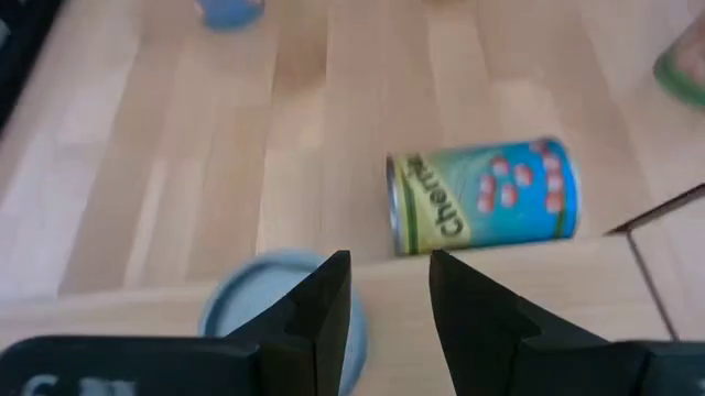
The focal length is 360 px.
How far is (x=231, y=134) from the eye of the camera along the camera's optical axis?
29.6 cm

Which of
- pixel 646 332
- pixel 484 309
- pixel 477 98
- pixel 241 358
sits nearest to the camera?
pixel 241 358

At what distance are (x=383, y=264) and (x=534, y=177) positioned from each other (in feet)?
0.306

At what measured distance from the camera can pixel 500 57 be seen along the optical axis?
12.24 inches

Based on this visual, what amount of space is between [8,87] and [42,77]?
0.089 feet

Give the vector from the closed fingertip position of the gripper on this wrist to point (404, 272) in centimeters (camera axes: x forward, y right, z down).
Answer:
(8.5, 1.7, 1.9)

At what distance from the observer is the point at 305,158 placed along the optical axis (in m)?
0.282

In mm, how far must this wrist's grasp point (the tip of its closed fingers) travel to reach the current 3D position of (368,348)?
90

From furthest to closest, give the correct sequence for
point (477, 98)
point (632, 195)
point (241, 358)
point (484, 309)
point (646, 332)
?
point (477, 98)
point (632, 195)
point (646, 332)
point (484, 309)
point (241, 358)

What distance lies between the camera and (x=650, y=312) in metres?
0.177

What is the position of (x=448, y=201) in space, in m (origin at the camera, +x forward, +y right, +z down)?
(0.189, 0.049, 0.000)

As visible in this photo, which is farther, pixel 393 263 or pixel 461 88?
pixel 461 88

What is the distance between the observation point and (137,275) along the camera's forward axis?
25.1 cm

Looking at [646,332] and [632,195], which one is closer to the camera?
[646,332]

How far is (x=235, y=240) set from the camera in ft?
0.844

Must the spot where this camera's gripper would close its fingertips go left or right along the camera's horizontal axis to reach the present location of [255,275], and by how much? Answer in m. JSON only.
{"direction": "left", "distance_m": 0.053}

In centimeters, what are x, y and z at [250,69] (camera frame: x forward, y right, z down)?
(32.5, -9.6, -12.1)

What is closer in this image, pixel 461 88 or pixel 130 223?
pixel 130 223

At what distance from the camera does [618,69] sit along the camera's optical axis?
297mm

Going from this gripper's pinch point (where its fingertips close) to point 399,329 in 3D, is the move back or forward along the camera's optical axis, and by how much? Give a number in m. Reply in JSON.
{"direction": "forward", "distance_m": 0.073}

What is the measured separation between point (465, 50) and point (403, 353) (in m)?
0.265

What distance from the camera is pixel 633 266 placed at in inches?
7.37

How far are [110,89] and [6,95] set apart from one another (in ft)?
0.297

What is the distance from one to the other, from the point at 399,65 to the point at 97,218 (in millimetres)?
276

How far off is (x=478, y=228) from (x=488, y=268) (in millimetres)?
23

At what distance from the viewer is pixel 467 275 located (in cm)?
8.6

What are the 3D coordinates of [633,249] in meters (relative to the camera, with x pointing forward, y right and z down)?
(0.192, 0.151, 0.026)
